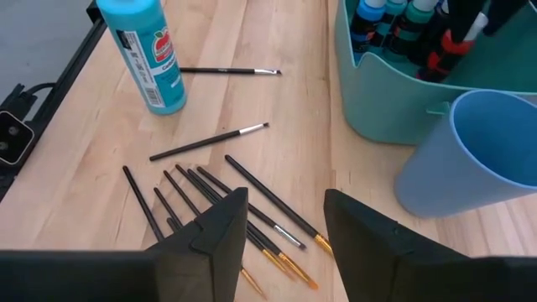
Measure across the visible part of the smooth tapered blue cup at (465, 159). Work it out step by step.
Real span ≈ 9.6 cm
Opposite edges: (465, 93), (465, 210)
Apparent span = 210 - 93 = 117 px
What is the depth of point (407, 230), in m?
0.071
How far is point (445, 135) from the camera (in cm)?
20.1
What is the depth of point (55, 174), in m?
0.286
